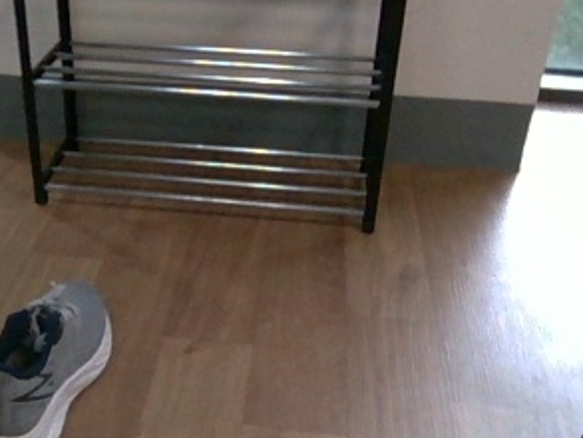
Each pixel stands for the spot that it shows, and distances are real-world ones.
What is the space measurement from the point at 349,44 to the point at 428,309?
47.7cm

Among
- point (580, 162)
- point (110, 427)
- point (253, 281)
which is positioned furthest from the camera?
point (580, 162)

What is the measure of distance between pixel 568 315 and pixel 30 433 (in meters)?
0.669

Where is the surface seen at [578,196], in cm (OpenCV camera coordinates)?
(44.5, -3.4, 132.2)

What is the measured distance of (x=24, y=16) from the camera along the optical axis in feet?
3.879

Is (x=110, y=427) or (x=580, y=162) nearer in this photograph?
(x=110, y=427)

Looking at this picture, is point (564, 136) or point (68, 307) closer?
point (68, 307)

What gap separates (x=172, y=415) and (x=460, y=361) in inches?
13.38

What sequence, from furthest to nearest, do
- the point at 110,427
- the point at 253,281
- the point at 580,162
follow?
the point at 580,162 → the point at 253,281 → the point at 110,427

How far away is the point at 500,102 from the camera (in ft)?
4.319

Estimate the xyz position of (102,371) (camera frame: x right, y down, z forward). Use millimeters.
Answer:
(-212, 170, 862)

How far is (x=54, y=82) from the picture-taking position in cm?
127.0

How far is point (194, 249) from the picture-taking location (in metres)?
1.107

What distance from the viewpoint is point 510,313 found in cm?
102.6

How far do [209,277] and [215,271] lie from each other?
1.9 cm

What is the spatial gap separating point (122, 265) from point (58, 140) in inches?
17.04

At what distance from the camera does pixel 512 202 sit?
129.2 cm

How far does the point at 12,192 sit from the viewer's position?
48.19 inches

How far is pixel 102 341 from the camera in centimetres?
83.1

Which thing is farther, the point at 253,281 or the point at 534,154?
the point at 534,154

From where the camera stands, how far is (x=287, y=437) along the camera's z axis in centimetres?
80.5

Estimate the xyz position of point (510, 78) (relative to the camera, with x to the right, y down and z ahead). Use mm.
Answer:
(334, -216, 1303)

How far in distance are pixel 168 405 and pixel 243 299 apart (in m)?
0.216
